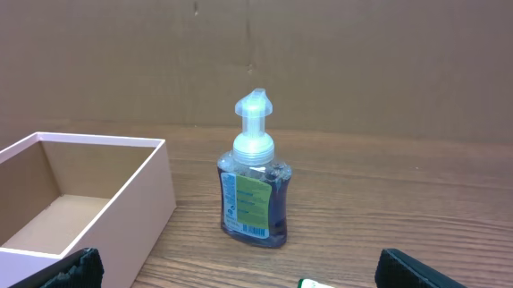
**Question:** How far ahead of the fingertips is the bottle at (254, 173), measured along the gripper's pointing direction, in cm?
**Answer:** 18.8 centimetres or so.

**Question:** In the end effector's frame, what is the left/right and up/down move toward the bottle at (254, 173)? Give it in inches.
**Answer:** Move the gripper 0.7 inches right and 2.5 inches down.

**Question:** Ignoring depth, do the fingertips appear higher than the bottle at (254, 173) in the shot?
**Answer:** No.

